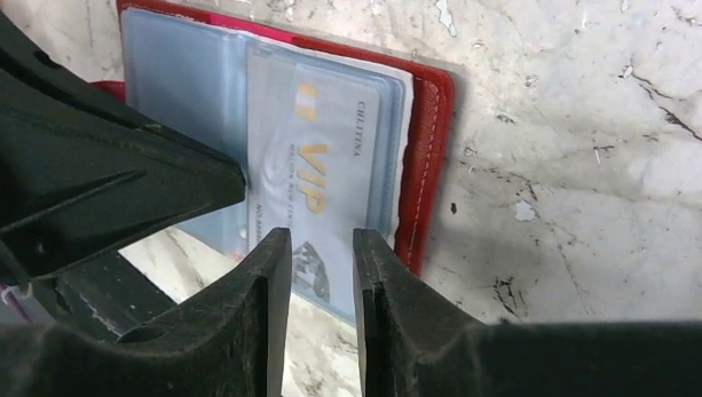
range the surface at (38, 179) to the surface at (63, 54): 133 mm.
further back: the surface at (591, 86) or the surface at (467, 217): The surface at (467, 217).
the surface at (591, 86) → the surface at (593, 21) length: 15 mm.
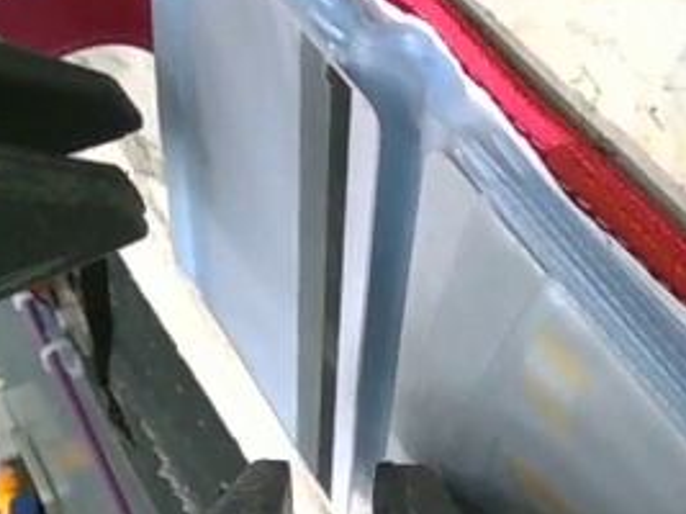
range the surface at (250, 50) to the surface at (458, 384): 55 mm.
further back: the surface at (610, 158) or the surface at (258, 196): The surface at (258, 196).
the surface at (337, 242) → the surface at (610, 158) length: 47 mm.
